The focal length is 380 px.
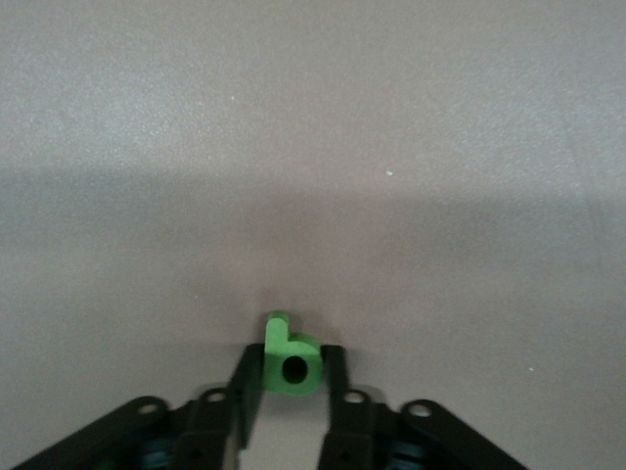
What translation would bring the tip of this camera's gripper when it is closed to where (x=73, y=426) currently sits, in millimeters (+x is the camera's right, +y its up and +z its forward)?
(-96, -20, 0)

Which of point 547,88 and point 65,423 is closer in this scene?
point 547,88

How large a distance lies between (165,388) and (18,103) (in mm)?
126

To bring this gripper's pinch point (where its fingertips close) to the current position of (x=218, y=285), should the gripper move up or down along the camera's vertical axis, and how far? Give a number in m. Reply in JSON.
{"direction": "up", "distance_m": 0.044}

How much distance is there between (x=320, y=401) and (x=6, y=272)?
14.0cm

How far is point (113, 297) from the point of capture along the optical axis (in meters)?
0.154

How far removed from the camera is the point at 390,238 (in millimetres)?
147

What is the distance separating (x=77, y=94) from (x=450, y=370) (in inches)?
7.13

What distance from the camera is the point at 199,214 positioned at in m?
0.147

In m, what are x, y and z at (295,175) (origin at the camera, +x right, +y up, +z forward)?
(-0.008, 0.024, 0.144)

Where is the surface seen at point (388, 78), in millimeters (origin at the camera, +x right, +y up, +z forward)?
(26, 58, 137)

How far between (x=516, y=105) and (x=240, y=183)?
0.106 meters

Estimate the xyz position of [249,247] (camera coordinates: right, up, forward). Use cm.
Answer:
(-2.6, -0.3, 14.9)

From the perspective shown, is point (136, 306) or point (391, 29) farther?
point (136, 306)

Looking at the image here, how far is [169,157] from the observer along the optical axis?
144mm

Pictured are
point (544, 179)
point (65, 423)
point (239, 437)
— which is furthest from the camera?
point (65, 423)

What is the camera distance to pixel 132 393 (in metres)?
0.161

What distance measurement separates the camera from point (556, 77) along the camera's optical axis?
135mm

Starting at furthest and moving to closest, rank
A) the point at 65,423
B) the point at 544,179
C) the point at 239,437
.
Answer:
1. the point at 65,423
2. the point at 544,179
3. the point at 239,437

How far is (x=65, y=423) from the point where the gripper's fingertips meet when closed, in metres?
0.101

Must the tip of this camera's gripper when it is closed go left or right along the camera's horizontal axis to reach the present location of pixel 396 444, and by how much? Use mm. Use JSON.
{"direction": "right", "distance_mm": 33}

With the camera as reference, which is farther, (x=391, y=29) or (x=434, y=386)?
(x=434, y=386)

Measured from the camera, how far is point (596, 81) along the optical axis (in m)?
0.135

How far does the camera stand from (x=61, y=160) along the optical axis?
5.72 inches

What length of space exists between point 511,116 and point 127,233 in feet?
0.501

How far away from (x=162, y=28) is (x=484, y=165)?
0.421 ft

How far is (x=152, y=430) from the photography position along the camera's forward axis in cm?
10.5
